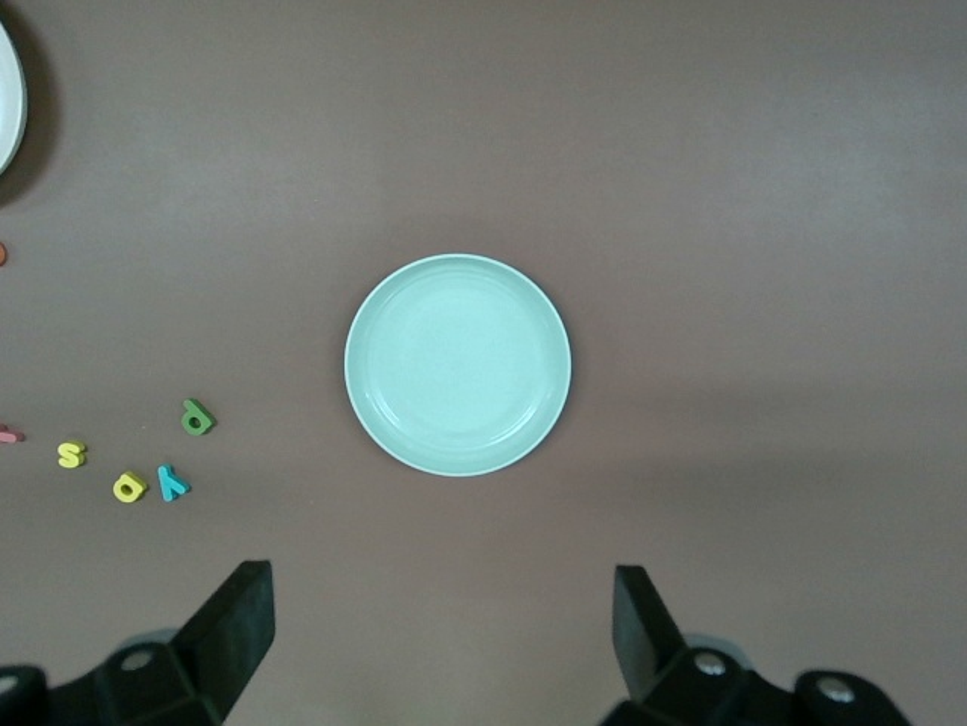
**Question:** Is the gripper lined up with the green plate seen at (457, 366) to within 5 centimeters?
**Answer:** Yes

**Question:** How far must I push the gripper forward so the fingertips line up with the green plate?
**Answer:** About 37.0 centimeters

